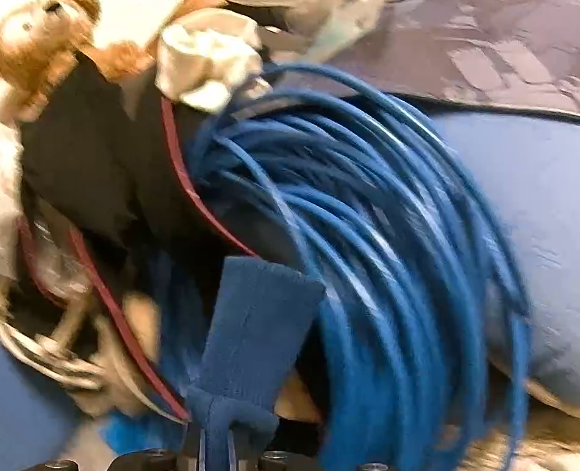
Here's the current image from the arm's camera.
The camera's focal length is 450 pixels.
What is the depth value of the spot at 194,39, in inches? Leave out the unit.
13.5
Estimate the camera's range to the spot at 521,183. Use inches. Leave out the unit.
7.9
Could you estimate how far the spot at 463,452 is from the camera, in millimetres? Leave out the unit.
179
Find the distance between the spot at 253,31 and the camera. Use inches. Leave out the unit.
14.0
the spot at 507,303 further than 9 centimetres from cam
Yes
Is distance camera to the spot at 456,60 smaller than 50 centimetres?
Yes
